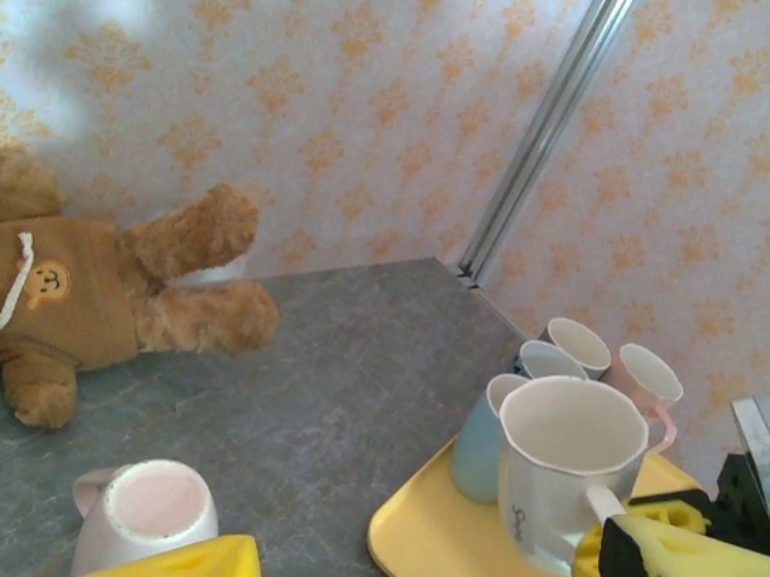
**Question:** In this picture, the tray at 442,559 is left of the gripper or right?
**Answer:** right

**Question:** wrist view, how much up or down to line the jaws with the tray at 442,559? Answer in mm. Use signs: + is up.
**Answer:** -294

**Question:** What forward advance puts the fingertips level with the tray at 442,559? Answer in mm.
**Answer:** 269

